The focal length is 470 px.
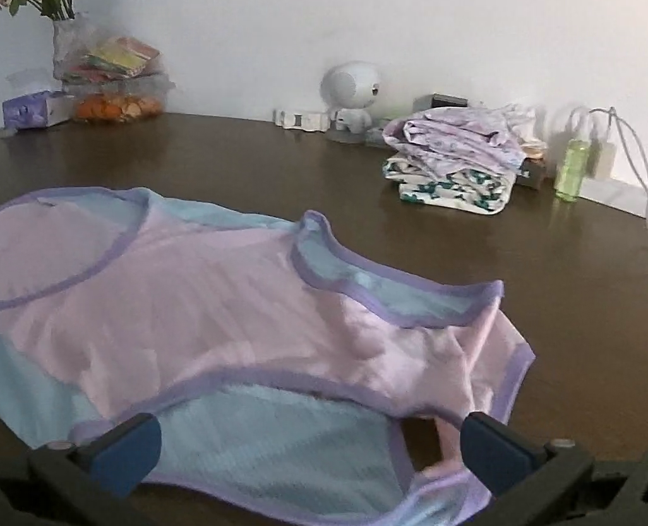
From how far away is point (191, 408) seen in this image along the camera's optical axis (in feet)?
0.762

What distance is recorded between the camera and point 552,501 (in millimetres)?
64

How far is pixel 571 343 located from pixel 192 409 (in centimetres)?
25.9

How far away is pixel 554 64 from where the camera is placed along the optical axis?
616 millimetres

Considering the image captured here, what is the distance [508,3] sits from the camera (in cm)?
60.9

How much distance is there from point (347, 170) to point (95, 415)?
0.463 meters

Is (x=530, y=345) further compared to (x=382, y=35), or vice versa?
(x=382, y=35)

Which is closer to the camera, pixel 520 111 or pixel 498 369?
pixel 498 369

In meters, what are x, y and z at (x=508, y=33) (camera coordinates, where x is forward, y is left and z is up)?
(0.630, -0.283, 0.359)

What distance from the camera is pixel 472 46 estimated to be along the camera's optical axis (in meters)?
0.664

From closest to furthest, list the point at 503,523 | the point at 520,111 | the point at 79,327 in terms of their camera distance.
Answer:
the point at 503,523
the point at 79,327
the point at 520,111

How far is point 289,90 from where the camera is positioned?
83.2 cm

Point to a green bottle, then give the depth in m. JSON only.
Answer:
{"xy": [573, 167], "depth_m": 0.573}

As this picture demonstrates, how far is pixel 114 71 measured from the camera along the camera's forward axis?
2.705ft

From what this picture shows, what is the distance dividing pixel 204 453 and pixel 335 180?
0.416 metres

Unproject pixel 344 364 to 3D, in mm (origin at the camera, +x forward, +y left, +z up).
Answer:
(266, -12, -58)

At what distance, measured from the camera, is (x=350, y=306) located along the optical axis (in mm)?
308

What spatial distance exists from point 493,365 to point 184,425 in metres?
0.180
